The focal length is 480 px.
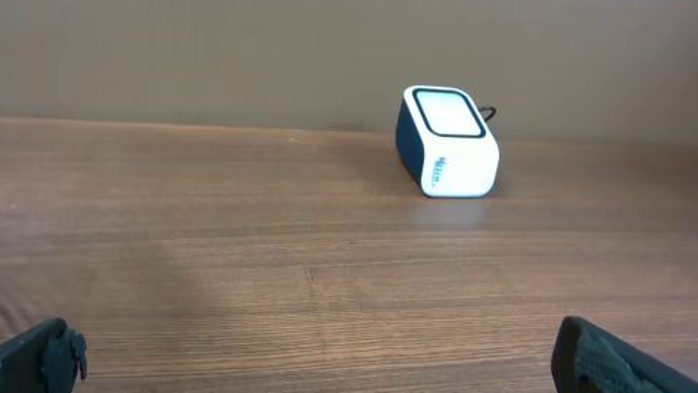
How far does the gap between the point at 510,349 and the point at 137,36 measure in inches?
20.02

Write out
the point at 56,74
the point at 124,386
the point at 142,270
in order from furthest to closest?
the point at 56,74 → the point at 142,270 → the point at 124,386

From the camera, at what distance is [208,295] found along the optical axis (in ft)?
1.155

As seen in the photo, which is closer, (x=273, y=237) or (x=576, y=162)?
(x=273, y=237)

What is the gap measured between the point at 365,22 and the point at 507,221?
0.974 feet

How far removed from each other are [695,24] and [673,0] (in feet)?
0.198

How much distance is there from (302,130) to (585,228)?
355 millimetres

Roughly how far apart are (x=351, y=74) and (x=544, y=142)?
31.8 centimetres

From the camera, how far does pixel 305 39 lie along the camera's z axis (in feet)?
1.938

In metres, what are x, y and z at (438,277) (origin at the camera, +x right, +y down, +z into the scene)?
(0.075, 0.068, 0.414)

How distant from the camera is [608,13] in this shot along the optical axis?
0.667 m

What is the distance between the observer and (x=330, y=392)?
0.300m

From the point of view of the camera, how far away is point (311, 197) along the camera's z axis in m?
0.492

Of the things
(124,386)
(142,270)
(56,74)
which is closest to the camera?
(124,386)

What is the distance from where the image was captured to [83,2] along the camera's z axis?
1.665 feet

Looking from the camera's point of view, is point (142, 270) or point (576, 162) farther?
point (576, 162)

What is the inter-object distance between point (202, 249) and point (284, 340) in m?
0.117

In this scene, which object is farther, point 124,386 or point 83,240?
point 83,240

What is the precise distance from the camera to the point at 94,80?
55.5cm

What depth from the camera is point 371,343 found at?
13.37 inches

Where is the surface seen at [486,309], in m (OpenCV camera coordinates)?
(0.108, 0.090, 0.390)

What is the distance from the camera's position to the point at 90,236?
38.4 centimetres

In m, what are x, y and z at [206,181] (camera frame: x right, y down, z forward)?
(-0.147, -0.015, 0.485)
